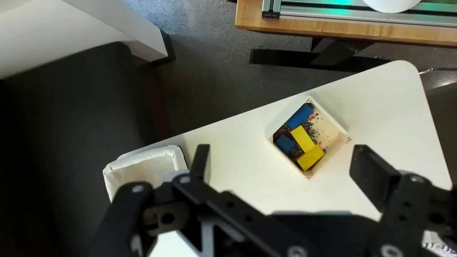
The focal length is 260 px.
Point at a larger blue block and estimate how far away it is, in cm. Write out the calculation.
Pixel: (300, 116)
Edges: (289, 126), (310, 107)
Size in the image = √((310 − 289)² + (126 − 107)²) = 28 px
True size ≈ 6.3 cm
Depth = focal length × true size / size in the image = 260 × 6.3 / 28 = 58.5 cm
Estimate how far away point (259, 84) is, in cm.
134.9
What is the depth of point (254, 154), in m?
0.63
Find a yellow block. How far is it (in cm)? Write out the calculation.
Pixel: (305, 142)
Edges: (295, 128), (310, 149)
Size in the image = √((310 − 295)² + (149 − 128)²) = 26 px
True size ≈ 5.7 cm
Depth = focal length × true size / size in the image = 260 × 5.7 / 26 = 57.0 cm
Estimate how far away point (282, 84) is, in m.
1.33
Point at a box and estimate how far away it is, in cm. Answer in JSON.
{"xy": [334, 136], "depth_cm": 59.8}
